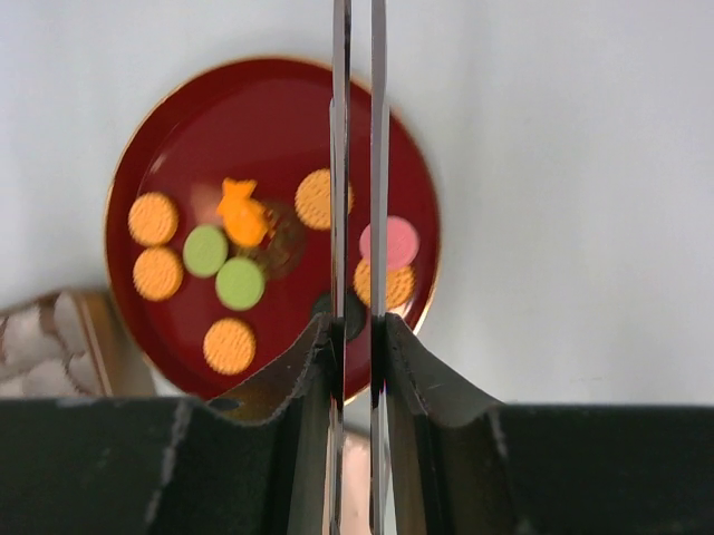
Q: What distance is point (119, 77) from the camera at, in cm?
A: 41.0
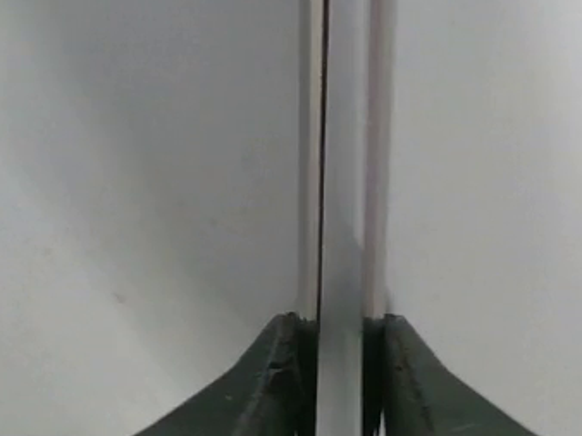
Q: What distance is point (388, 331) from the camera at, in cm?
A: 13.1
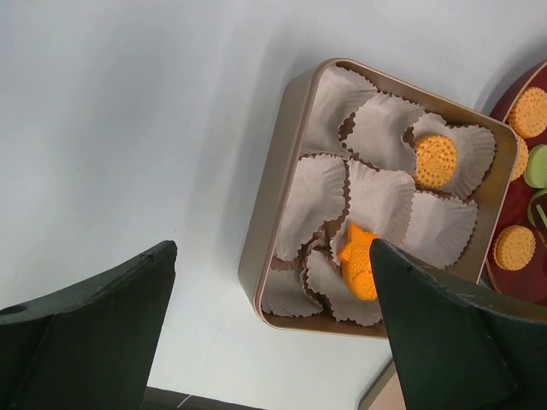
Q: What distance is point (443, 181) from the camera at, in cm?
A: 29.8
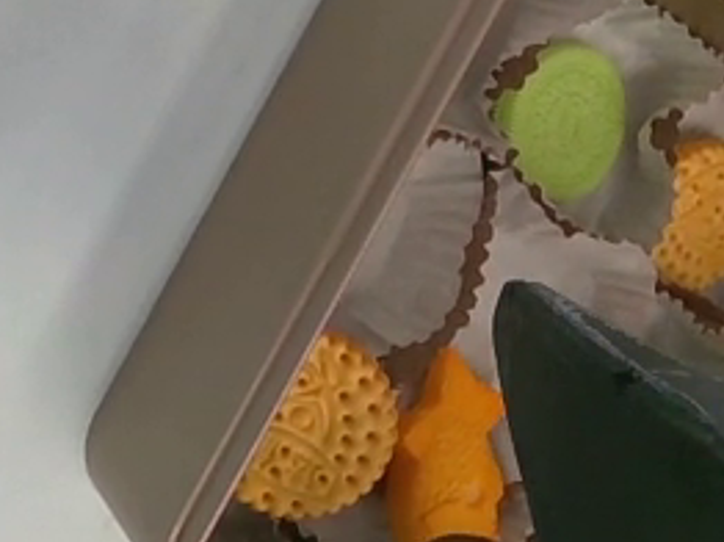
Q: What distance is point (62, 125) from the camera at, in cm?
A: 23.7
